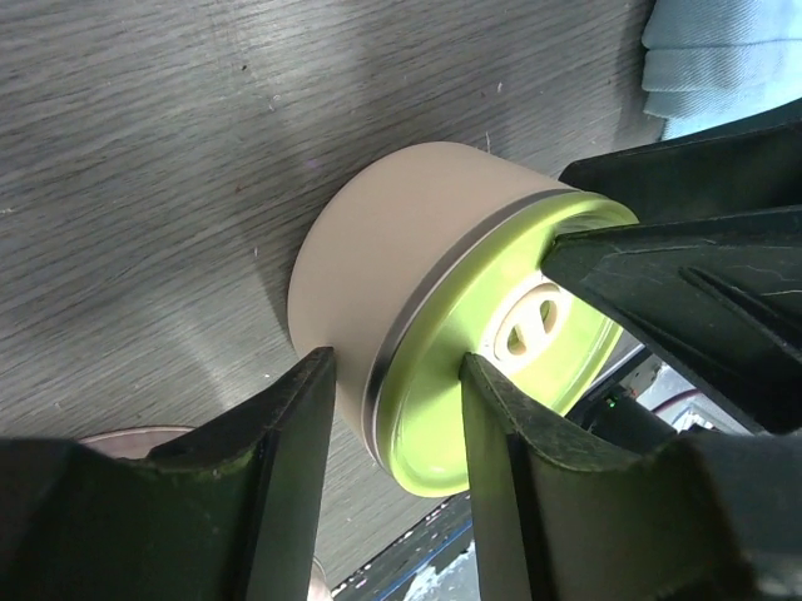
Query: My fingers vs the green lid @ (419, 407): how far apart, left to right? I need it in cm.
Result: Close to 0.7 cm right.
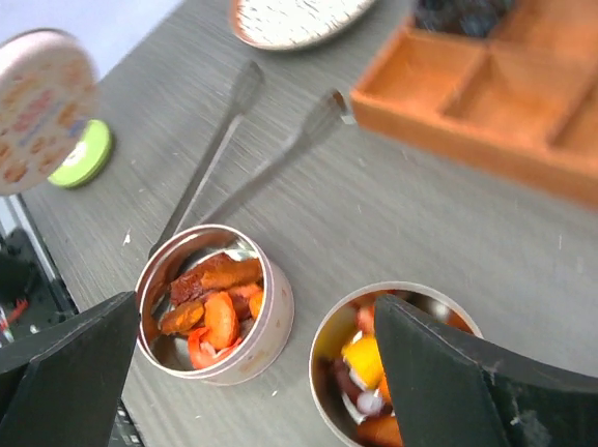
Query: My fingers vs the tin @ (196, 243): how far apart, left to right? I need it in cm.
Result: Close to 6.3 cm left.
